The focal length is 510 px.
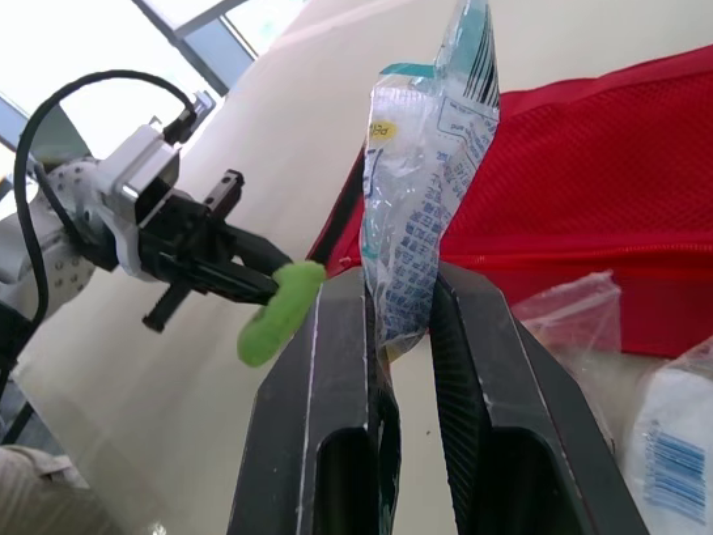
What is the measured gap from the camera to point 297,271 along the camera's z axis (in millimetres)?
296

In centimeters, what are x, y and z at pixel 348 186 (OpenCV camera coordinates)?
(-0.6, -6.1, 38.3)

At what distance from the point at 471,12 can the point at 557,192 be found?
19.3cm

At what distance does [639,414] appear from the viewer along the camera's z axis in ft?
0.574

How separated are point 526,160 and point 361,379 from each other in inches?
9.84

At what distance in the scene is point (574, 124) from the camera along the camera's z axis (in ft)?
0.898

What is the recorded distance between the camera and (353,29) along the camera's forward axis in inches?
23.84

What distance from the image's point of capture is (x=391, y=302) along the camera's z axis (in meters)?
0.081

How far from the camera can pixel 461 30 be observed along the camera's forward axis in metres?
0.081

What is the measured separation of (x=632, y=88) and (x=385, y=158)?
0.794 ft

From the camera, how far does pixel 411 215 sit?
79 millimetres

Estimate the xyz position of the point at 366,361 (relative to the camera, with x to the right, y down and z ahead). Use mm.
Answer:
(1, 12, 65)

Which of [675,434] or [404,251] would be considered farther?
[675,434]

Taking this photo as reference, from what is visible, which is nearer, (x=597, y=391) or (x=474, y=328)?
(x=474, y=328)

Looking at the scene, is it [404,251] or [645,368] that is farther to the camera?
[645,368]

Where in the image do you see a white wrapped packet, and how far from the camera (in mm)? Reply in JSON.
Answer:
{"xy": [691, 444], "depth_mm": 166}

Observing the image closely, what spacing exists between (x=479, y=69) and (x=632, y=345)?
0.155 metres

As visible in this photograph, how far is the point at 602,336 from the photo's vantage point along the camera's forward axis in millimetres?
204
